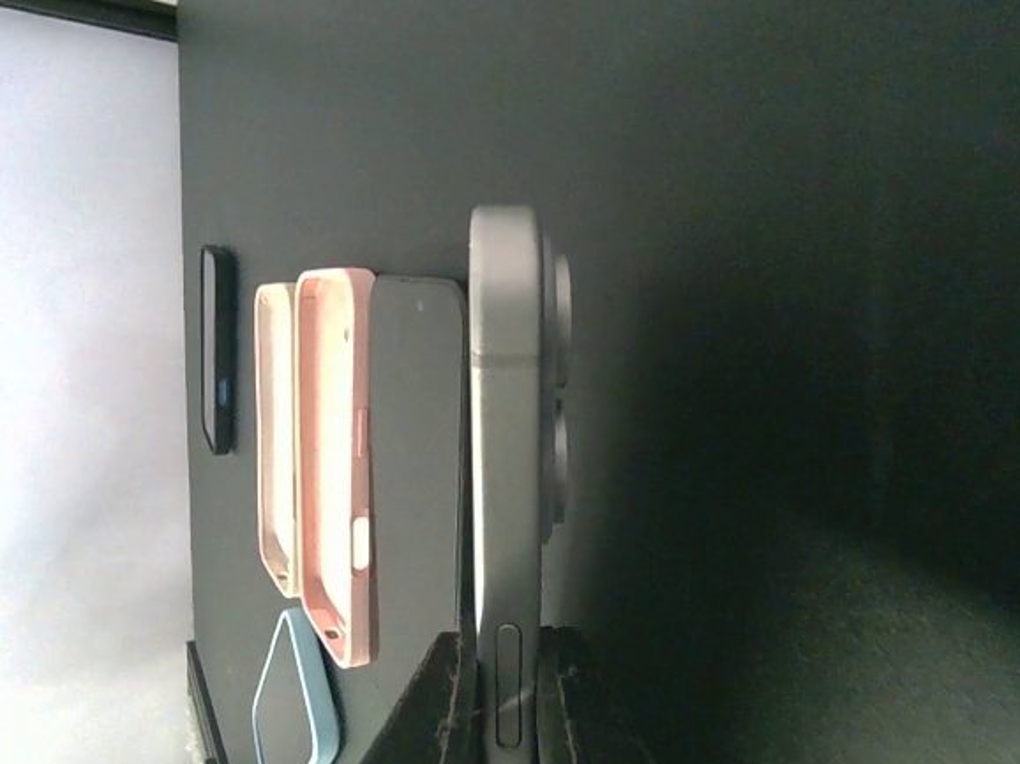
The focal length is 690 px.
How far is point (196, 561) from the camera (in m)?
0.780
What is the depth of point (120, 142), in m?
0.716
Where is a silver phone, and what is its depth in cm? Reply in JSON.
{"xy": [519, 281], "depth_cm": 7.1}
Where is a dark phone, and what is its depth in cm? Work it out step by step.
Location: (217, 263)
Endpoints: (219, 247), (219, 454)
Apparent span = 454 - 247 = 207 px
Real span: about 15.0 cm
Distance from the camera = focal length * real span / apparent span = 690 * 15.0 / 207 = 50.0 cm
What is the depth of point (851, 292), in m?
0.094
